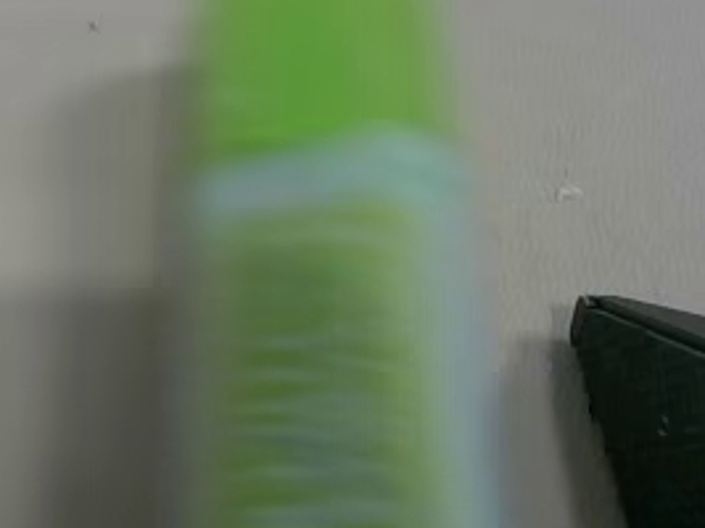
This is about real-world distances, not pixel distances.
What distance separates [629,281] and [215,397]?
5.2 centimetres

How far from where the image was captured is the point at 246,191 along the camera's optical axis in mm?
87

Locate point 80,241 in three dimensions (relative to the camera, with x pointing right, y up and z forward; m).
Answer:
(-0.029, 0.002, 0.110)

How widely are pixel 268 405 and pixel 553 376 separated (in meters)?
0.040

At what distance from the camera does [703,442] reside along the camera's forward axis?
0.085m

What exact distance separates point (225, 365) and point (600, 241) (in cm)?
5.1

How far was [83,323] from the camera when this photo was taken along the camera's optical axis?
4.11 inches

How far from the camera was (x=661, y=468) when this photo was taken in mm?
91

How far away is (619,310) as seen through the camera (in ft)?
0.321

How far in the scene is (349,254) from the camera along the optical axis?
0.083m

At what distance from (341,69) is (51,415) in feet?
0.141

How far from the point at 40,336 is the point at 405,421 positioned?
0.044 meters

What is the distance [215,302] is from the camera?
0.083m

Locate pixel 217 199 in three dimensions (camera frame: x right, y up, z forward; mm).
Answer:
(-11, 5, 88)

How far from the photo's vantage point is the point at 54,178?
114 mm

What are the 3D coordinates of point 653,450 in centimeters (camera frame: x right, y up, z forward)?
(2.4, -1.5, 9.1)

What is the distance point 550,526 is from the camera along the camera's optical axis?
99 mm
